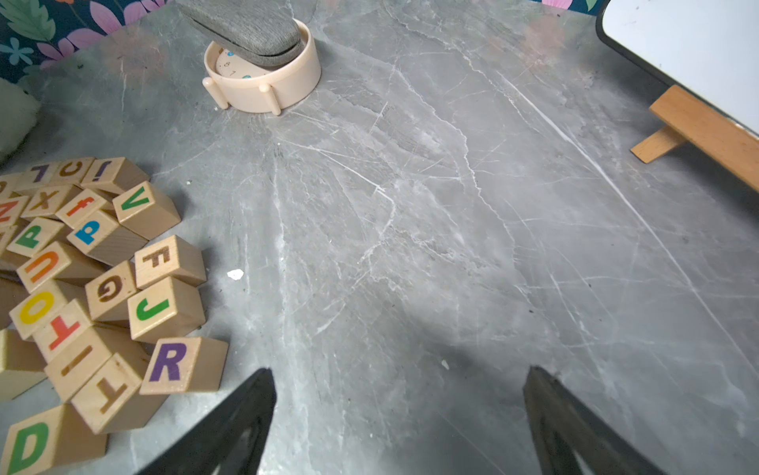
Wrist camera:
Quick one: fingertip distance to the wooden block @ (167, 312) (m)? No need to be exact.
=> 0.17 m
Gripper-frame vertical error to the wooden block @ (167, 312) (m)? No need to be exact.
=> down: 0.04 m
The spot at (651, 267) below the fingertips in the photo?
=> no
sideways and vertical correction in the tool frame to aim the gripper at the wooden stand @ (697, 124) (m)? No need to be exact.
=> right: 0.23 m; up: 0.07 m
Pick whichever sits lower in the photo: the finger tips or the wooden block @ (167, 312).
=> the finger tips
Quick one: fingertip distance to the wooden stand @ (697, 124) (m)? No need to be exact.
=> 0.28 m
